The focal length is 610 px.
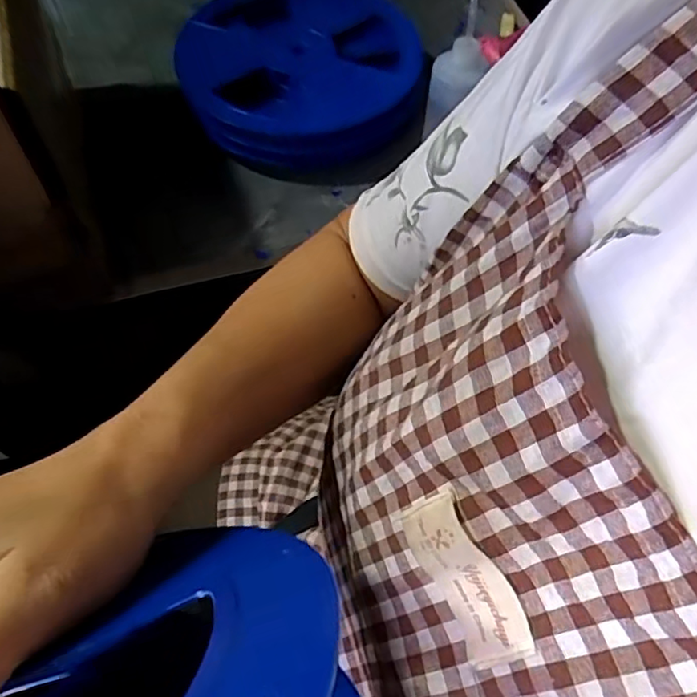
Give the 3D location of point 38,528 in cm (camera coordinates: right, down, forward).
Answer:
(-8.9, 5.2, 17.5)

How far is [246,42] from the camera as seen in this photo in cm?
82.9

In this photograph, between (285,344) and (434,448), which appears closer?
(434,448)

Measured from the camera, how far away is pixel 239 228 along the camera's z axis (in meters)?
0.811

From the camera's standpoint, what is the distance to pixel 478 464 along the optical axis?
198 mm

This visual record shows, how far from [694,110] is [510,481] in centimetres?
12.7

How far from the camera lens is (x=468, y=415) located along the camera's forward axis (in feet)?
0.650

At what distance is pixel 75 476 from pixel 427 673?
14.8 cm

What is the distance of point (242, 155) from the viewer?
2.607ft

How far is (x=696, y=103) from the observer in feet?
0.603

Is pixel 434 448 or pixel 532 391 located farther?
pixel 434 448

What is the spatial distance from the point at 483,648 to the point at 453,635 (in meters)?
0.014

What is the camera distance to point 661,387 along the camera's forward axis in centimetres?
17.5

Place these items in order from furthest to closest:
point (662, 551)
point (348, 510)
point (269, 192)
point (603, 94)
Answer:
point (269, 192)
point (348, 510)
point (603, 94)
point (662, 551)

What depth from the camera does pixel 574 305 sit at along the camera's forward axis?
0.196m

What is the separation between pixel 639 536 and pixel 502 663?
0.073 metres

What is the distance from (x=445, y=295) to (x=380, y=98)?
60.8cm

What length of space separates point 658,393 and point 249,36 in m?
0.832

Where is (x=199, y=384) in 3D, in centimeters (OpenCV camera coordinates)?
(-6.0, 1.5, 24.6)

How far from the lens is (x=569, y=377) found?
0.562ft

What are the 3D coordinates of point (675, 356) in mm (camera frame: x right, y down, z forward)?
(94, 2, 173)

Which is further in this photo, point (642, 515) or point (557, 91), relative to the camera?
point (557, 91)

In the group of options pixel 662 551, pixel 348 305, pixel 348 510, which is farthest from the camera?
pixel 348 305
